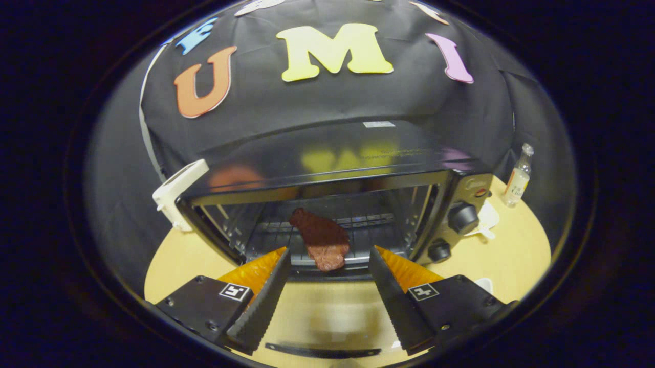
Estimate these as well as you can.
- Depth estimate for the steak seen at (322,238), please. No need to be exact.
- Around 21 cm
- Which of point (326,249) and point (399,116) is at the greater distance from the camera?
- Point (399,116)
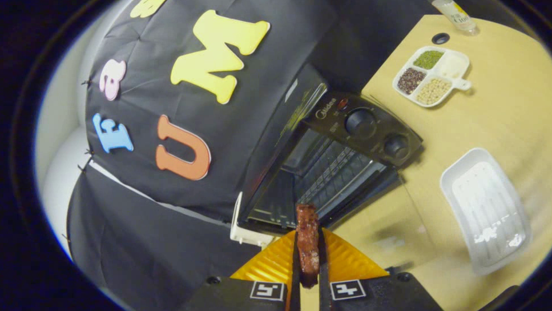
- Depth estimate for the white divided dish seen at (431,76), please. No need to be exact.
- Around 23 cm
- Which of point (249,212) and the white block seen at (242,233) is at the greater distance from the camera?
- The white block seen at (242,233)
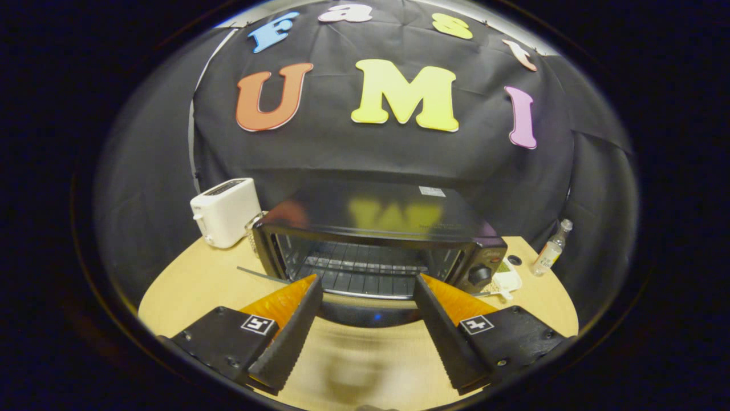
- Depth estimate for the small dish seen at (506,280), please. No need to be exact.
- Around 32 cm
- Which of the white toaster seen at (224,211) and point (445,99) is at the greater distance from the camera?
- Point (445,99)
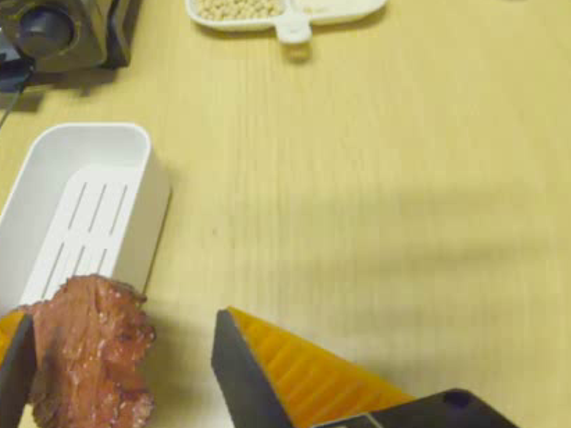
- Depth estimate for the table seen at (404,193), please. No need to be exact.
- Around 24 cm
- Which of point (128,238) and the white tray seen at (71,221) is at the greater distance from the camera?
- The white tray seen at (71,221)
